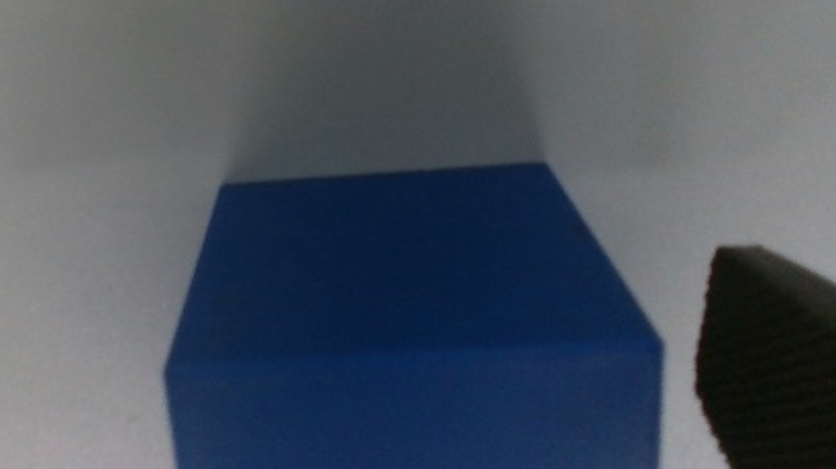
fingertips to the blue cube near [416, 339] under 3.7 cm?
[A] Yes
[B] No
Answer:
A
